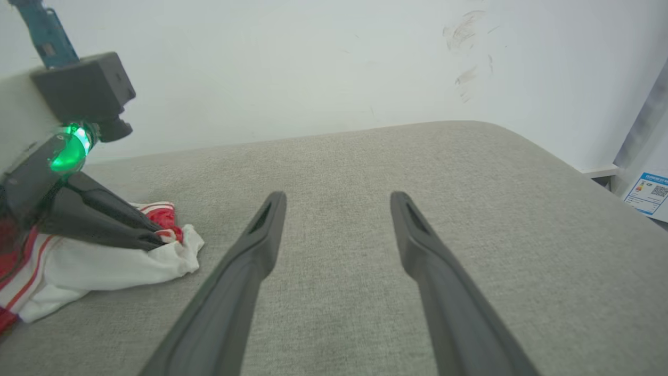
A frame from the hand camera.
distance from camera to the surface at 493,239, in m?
0.210m
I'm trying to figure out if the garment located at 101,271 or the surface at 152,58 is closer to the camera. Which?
the garment located at 101,271
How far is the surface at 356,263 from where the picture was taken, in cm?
19.7cm
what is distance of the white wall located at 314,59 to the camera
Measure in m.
0.511m
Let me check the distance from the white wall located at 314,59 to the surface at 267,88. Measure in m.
0.112m
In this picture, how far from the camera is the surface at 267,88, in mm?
532mm
